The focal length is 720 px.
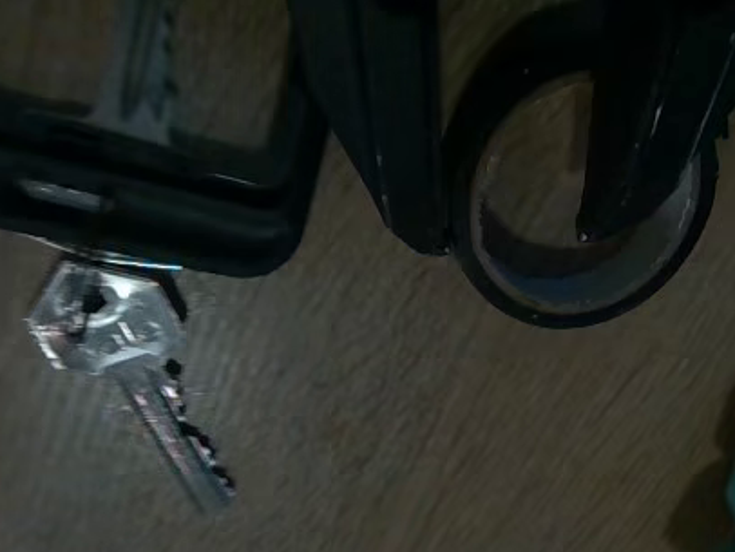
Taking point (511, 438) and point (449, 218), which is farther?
point (511, 438)

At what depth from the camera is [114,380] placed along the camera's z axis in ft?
0.445

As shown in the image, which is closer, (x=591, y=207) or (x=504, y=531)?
(x=591, y=207)

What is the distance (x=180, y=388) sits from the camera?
13.8 cm

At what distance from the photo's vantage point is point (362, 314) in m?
0.139

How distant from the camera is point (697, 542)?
0.582 feet

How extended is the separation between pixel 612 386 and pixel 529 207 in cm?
4.8

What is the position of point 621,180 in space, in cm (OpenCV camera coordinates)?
(3.2, -1.2, 8.9)

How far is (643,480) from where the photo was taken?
0.166 m

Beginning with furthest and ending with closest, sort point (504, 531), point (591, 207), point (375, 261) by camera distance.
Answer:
point (504, 531)
point (375, 261)
point (591, 207)

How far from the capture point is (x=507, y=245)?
13.5 centimetres

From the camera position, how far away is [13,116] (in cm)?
11.5

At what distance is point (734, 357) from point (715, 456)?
0.029m

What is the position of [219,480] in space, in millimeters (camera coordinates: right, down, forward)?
(-30, 42, 149)

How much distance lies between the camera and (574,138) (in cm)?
12.8

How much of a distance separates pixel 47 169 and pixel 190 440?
57 millimetres

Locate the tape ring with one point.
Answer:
(553,279)

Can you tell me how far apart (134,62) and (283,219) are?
0.105 ft
